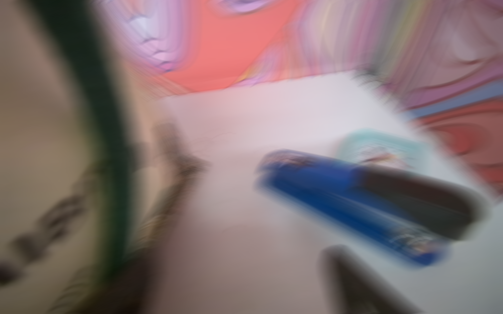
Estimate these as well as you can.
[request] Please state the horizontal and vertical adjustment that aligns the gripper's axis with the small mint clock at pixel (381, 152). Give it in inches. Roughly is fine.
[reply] 6 in right; 0 in up
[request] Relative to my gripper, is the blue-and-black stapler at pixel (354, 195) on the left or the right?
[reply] Right
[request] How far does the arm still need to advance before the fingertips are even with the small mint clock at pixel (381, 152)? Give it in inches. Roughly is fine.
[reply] 5 in
